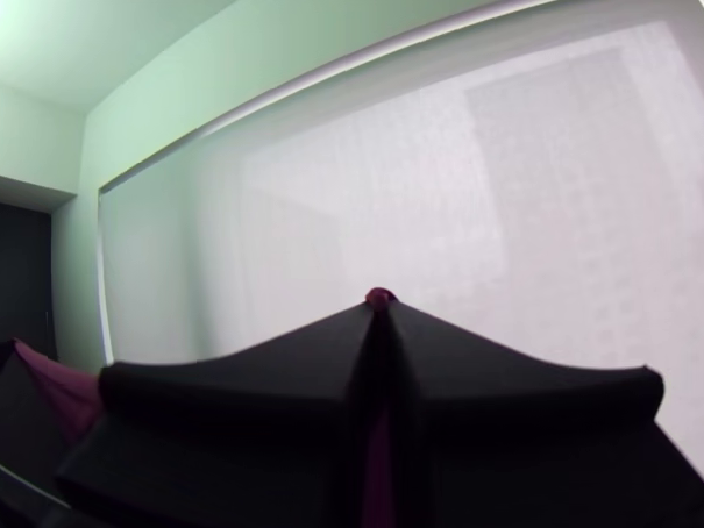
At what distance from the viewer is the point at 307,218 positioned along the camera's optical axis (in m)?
0.841

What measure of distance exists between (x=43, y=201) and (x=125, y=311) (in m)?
0.794

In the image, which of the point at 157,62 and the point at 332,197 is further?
the point at 157,62

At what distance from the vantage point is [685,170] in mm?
506

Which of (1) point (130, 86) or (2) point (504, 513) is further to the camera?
(1) point (130, 86)

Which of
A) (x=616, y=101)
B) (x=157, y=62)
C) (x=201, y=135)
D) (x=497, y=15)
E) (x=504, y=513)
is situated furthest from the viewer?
(x=157, y=62)

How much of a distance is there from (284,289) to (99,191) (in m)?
0.939

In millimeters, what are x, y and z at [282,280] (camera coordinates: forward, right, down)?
(868, -152, 39)

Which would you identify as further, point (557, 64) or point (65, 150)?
point (65, 150)

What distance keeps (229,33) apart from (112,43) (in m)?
0.486

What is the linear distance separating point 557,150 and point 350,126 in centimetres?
42.0

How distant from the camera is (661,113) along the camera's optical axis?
0.521 metres

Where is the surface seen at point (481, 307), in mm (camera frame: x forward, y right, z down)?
(680, 226, 81)

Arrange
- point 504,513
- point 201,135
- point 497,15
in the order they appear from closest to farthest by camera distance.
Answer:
point 504,513 → point 497,15 → point 201,135

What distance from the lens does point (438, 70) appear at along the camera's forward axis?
2.342 ft

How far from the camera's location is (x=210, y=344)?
970mm

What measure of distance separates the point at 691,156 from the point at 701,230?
136 millimetres

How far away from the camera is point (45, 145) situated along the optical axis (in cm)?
125.0

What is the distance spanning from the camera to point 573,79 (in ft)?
1.957

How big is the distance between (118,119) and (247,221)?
0.825 m

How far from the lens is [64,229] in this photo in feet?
4.619

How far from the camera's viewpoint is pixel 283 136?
875 mm

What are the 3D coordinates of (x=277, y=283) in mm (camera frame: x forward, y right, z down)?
(873, -164, 44)
